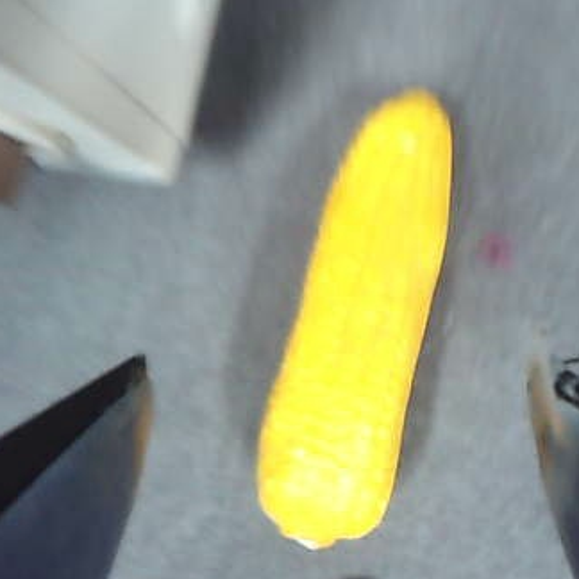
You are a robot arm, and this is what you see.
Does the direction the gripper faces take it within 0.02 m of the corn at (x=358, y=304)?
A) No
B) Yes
A
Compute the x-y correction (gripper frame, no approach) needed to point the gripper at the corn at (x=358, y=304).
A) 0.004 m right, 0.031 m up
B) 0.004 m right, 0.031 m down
B
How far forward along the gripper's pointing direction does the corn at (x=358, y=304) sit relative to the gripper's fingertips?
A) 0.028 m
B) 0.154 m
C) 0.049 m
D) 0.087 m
D
